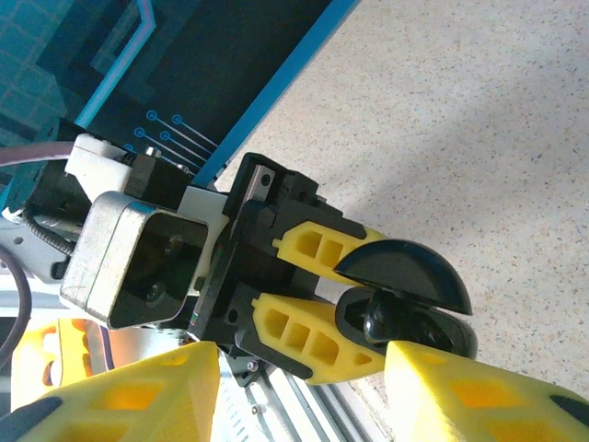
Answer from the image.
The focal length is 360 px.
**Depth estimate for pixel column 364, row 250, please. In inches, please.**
4.8 in

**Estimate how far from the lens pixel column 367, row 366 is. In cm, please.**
13.6 cm

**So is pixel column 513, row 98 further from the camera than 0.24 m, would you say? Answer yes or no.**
yes

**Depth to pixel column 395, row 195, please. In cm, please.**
42.4 cm

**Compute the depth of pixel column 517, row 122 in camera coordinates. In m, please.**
0.369 m

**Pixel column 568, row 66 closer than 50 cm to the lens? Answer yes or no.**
yes

